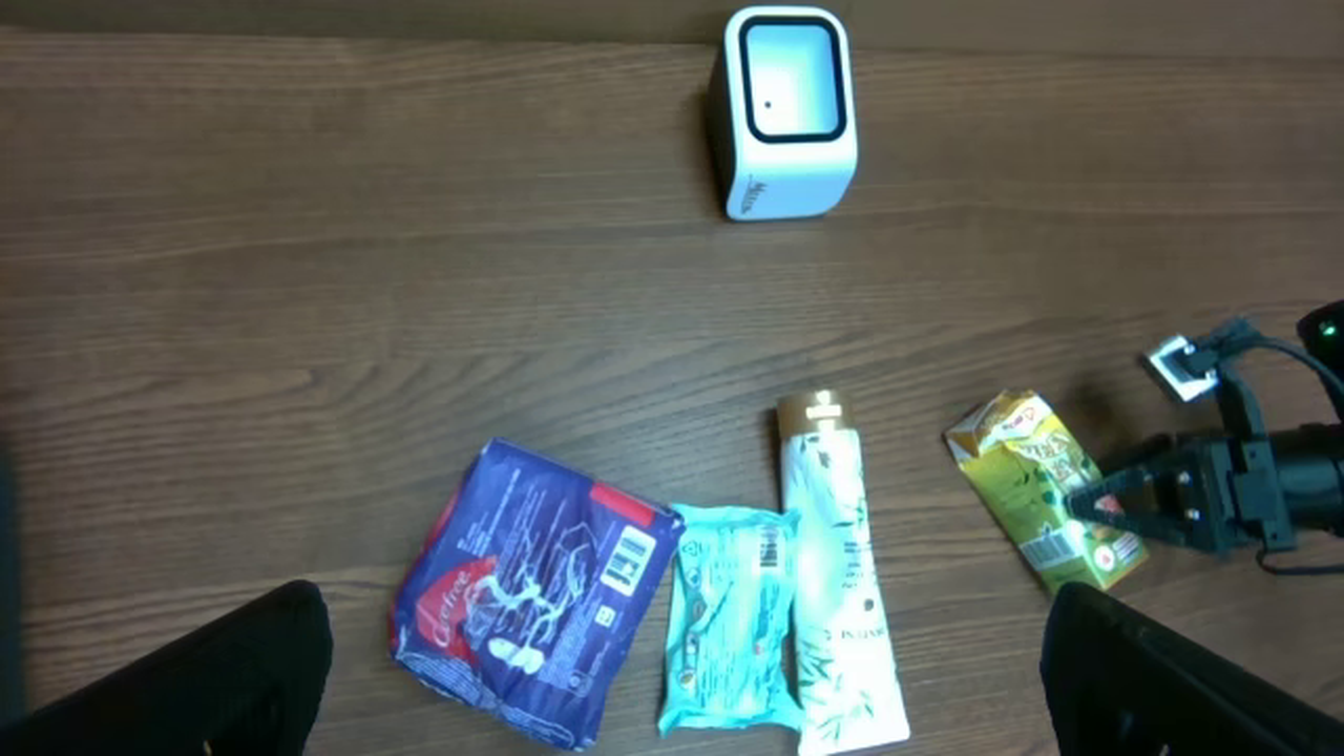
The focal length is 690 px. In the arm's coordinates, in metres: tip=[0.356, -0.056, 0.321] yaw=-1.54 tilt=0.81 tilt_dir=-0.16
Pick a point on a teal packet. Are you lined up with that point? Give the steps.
Teal packet: at (740, 538)
Spot straight below the gripper: (569, 617)
Gap right in the image ≈ 0.100 m
Gap up in the image ≈ 0.045 m
Image right, in the arm's axes = (cos(yaw), sin(yaw)) = (cos(-1.54), sin(-1.54)) = (0.031, -1.000)
Image up, in the arm's axes = (-sin(yaw), cos(yaw)) = (1.000, 0.031)
Move = gap right × image right + gap up × image up = 0.100 × (0.031, -1.000) + 0.045 × (1.000, 0.031) = (0.048, -0.099) m
New position = tip + move = (0.356, -0.056) + (0.048, -0.099) = (0.404, -0.155) m
Length of the move = √(0.048² + (-0.099)²) = 0.110 m
Lined up (within 0.02 m)? 0.110 ≥ 0.02, so no
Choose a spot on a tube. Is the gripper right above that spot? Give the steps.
Tube: at (843, 639)
Spot straight below the gripper: (569, 617)
Gap right in the image ≈ 0.158 m
Gap up in the image ≈ -0.012 m
Image right, in the arm's axes = (cos(yaw), sin(yaw)) = (cos(-1.54), sin(-1.54)) = (0.031, -1.000)
Image up, in the arm's axes = (-sin(yaw), cos(yaw)) = (1.000, 0.031)
Move = gap right × image right + gap up × image up = 0.158 × (0.031, -1.000) + (-0.012) × (1.000, 0.031) = (-0.007, -0.158) m
New position = tip + move = (0.356, -0.056) + (-0.007, -0.158) = (0.349, -0.214) m
Length of the move = √((-0.007)² + (-0.158)²) = 0.158 m
Lined up (within 0.02 m)? 0.158 ≥ 0.02, so no
